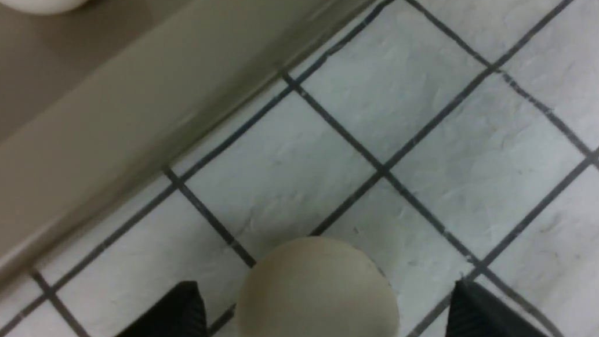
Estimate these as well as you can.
- quick q: point column 434, row 49 under 0.1 m from the cam? Answer yes or no.
- No.
- Depth estimate for point column 11, row 164, please. Roughly is fine. Reply in plain English.
- Looking through the camera, point column 11, row 164 is about 0.07 m away.
- Guess how far point column 80, row 79 is from the lens. Roughly is fine. Reply in plain English.
- Measured from the camera, point column 80, row 79 is 0.16 m away.
- Along the viewing direction, how far away is point column 197, row 192? Roughly is fine. Reply in plain English.
- Point column 197, row 192 has a depth from the camera of 0.16 m.
